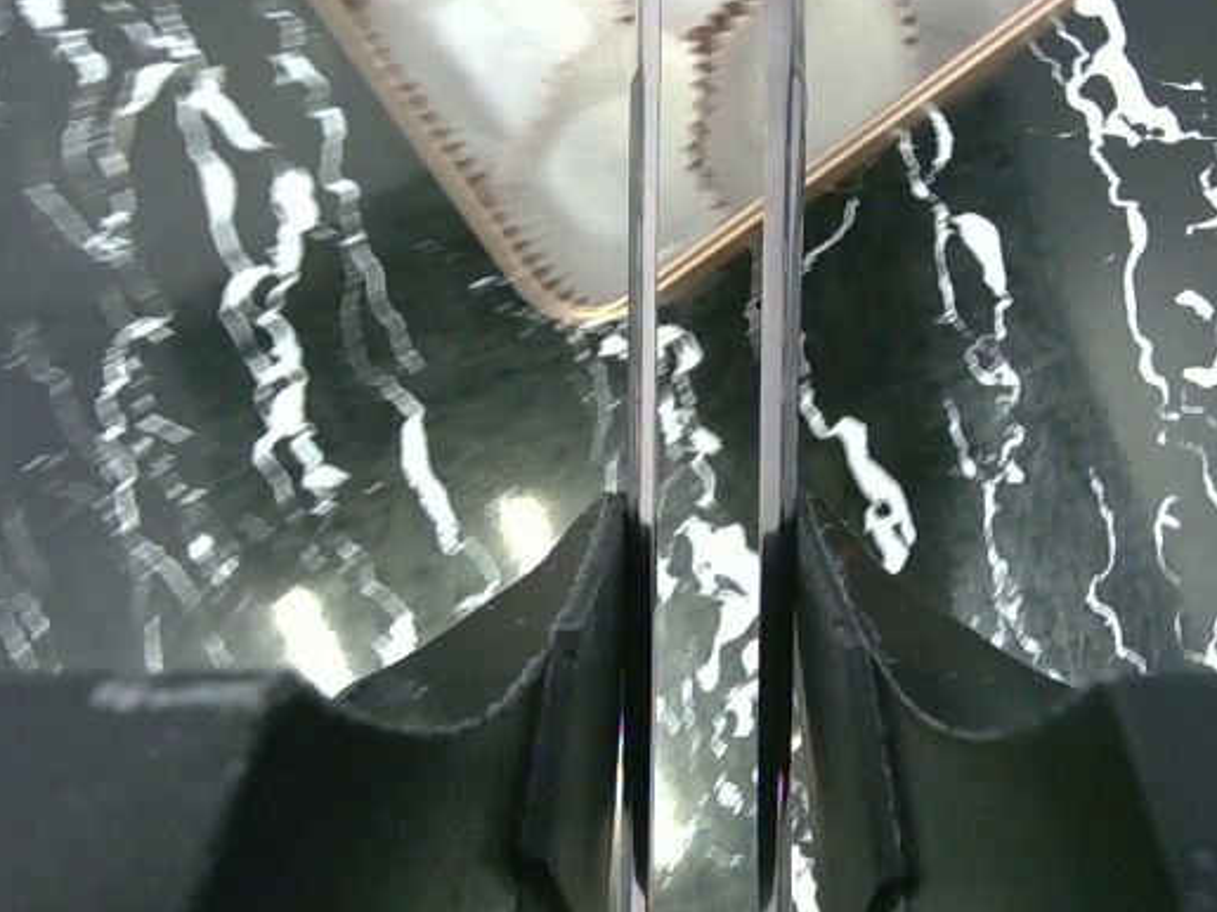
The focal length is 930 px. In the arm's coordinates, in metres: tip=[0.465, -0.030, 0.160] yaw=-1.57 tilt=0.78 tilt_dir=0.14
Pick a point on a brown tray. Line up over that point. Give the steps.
Brown tray: at (431, 147)
Spot straight below the gripper: (783, 408)
Offset right in the picture ≈ -0.088 m
Offset up in the picture ≈ 0.076 m
Picture right, in the arm's axes = (cos(yaw), sin(yaw)) = (cos(-1.57), sin(-1.57)) = (0.001, -1.000)
Picture up, in the arm's axes = (-sin(yaw), cos(yaw)) = (1.000, 0.001)
Move = offset right · picture right + offset up · picture up = -0.088 · (0.001, -1.000) + 0.076 · (1.000, 0.001) = (0.076, 0.088) m
Target = tip + move = (0.465, -0.030) + (0.076, 0.088) = (0.541, 0.058) m
Distance to move = √(0.076² + 0.088²) = 0.116 m
Already lined up (within 0.02 m)? 0.116 ≥ 0.02, so no
